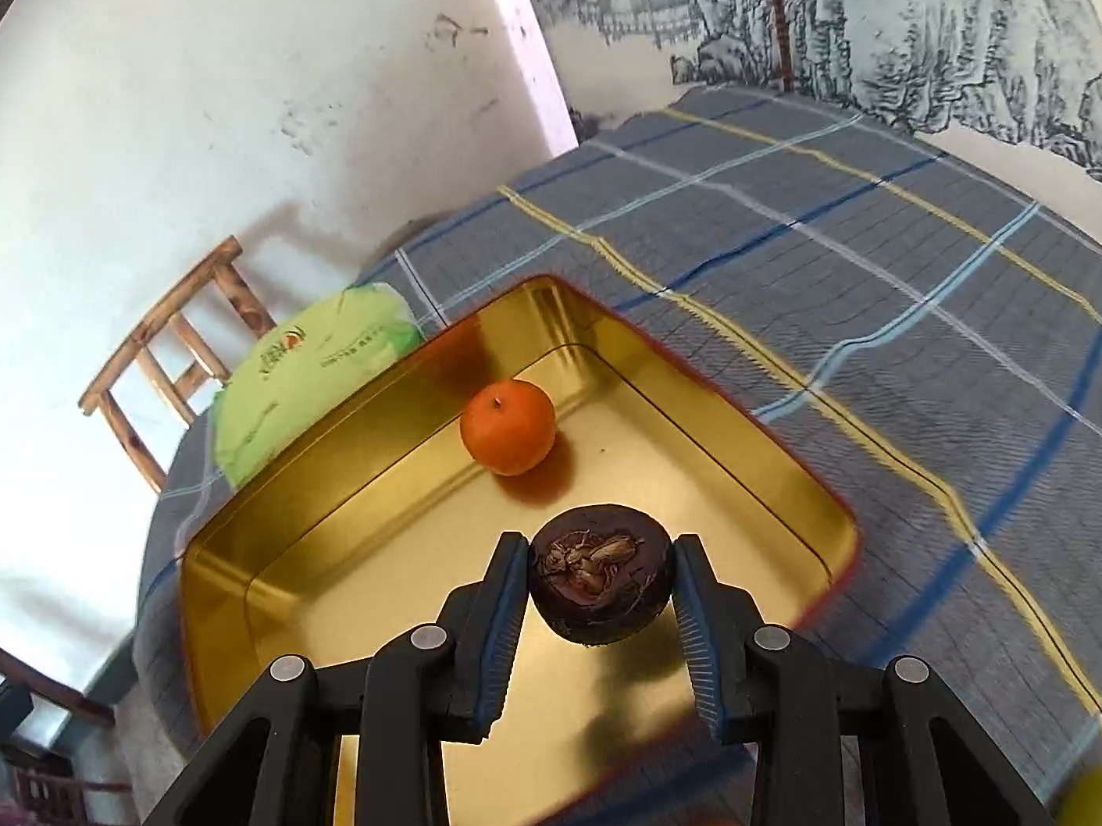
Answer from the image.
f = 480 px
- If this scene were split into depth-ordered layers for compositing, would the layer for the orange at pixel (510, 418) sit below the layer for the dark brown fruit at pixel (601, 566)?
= yes
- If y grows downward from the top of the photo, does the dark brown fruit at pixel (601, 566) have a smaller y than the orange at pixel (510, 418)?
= no
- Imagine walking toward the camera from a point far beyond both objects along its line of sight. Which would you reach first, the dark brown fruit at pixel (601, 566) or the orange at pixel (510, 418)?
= the orange
